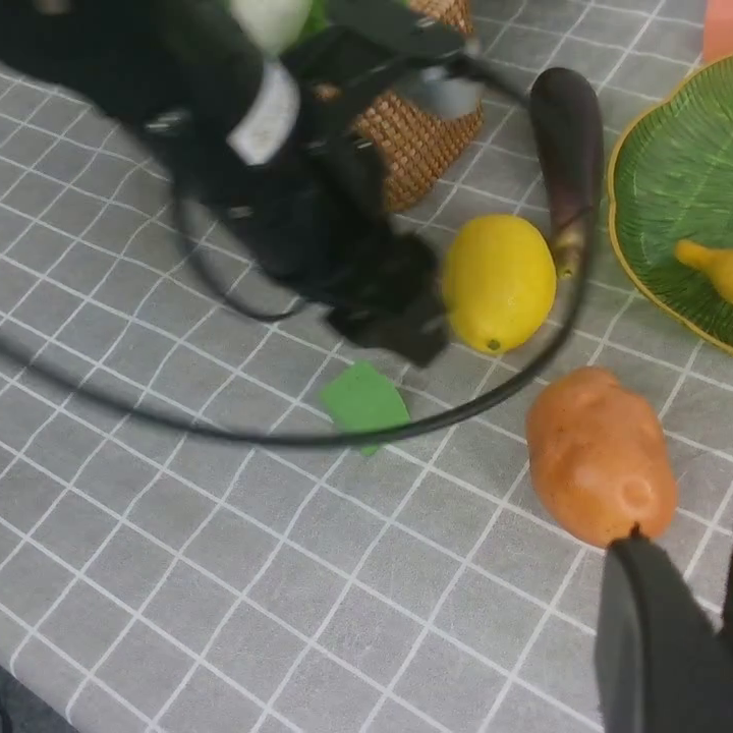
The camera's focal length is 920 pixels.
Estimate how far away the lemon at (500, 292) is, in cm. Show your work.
True size ~ 7.8 cm
Edges: (484, 217), (513, 347)
Size in the image = sqrt((513 - 484)**2 + (347 - 217)**2) = 133 px
Distance from the camera = focal length * true size / size in the image = 920 * 7.8 / 133 = 54.0 cm
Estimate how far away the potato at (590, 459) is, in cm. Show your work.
True size ~ 6.6 cm
Edges: (531, 475), (664, 440)
Size in the image = sqrt((664 - 531)**2 + (475 - 440)**2) = 138 px
Distance from the camera = focal length * true size / size in the image = 920 * 6.6 / 138 = 44.0 cm
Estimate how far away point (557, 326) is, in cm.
56.1
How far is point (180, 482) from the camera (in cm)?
56.2
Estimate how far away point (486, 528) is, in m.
0.50
